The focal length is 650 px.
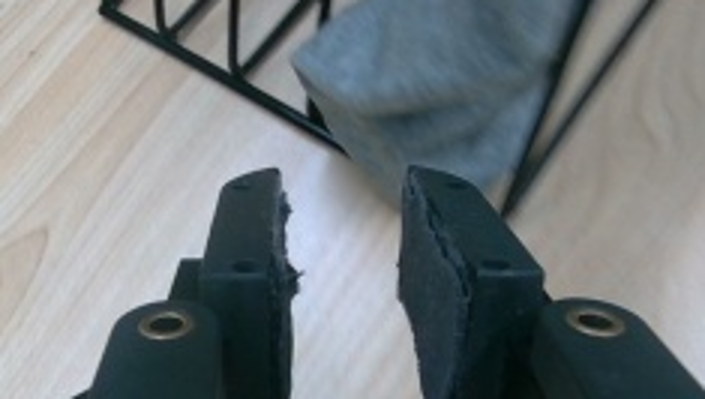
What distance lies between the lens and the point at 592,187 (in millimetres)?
183

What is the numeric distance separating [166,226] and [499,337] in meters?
0.134

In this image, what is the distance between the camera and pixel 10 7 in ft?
0.796

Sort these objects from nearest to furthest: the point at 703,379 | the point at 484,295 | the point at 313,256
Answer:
1. the point at 484,295
2. the point at 703,379
3. the point at 313,256

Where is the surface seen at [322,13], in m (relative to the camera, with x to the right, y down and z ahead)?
(-0.010, -0.061, 0.218)

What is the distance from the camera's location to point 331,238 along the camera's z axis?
0.609 ft

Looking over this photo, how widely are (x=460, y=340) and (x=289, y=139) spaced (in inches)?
5.06

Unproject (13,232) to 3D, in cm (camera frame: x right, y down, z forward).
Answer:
(-10.8, 1.0, 19.9)

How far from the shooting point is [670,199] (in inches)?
7.05

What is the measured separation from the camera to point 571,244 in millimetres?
177

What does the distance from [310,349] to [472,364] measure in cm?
9.5

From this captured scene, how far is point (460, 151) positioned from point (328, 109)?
0.123ft

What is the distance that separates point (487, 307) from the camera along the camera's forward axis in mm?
82

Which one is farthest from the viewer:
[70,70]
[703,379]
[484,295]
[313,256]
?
[70,70]

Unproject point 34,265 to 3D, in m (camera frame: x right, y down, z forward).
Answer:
(-0.099, 0.020, 0.193)

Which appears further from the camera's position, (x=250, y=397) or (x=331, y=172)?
(x=331, y=172)

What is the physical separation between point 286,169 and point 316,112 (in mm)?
20

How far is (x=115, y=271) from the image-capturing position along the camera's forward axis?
18.9 cm

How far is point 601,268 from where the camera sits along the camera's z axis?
17.3 centimetres

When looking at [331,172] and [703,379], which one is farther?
[331,172]

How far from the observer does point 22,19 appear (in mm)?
239

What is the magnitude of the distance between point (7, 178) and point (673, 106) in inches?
8.10

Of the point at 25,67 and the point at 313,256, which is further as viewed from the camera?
the point at 25,67
